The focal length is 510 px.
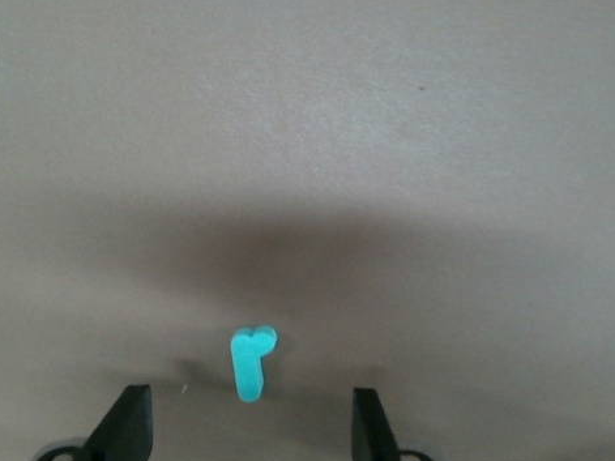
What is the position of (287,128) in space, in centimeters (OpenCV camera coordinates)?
(-0.7, -3.7, 18.1)

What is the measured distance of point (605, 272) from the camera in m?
0.18

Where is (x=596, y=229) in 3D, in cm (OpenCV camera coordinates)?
(10.2, 0.0, 18.1)

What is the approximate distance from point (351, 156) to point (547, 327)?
0.309ft

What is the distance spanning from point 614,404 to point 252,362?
0.13 metres

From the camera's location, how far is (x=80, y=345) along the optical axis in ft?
0.63

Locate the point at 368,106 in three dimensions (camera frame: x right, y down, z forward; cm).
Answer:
(2.2, -4.4, 17.9)

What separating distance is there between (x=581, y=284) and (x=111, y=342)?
0.18 metres

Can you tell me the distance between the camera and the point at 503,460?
0.19 metres

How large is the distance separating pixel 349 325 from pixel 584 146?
0.10 meters

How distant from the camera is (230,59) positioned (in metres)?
0.18

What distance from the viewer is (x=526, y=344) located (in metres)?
0.19

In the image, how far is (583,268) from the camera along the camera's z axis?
183mm

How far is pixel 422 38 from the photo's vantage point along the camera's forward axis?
17.6 cm

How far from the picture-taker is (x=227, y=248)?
18.7cm

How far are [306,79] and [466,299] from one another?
9.8 cm

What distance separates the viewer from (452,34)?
176mm

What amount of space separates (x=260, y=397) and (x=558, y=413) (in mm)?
110
